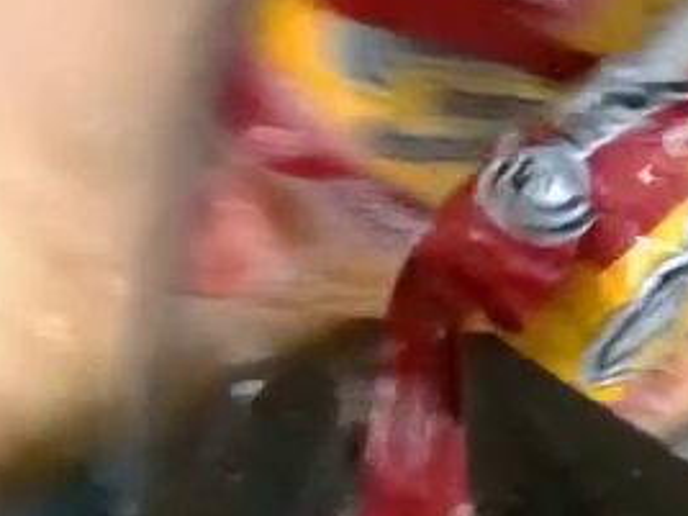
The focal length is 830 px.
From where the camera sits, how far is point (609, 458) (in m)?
0.074

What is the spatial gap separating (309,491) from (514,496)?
0.082ft

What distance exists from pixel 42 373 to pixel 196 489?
0.206 metres

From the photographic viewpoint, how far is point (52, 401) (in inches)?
10.37

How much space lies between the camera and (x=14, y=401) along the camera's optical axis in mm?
258

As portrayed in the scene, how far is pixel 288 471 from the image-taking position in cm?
7.0

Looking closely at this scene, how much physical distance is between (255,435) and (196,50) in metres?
0.152

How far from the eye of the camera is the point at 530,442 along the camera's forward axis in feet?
0.258

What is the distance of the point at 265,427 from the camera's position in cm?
7.9

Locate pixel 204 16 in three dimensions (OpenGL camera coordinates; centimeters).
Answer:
(-3.5, 6.0, -20.5)

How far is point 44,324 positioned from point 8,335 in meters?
0.011

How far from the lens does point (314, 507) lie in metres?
0.070

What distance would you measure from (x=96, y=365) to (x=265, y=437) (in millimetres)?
198

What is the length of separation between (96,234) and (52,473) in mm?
99

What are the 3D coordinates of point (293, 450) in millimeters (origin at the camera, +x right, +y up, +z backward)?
(-5, -17, -74)

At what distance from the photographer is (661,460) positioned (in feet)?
0.240

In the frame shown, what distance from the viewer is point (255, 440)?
76 mm

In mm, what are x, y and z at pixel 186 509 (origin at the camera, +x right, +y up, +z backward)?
(-12, -19, -63)
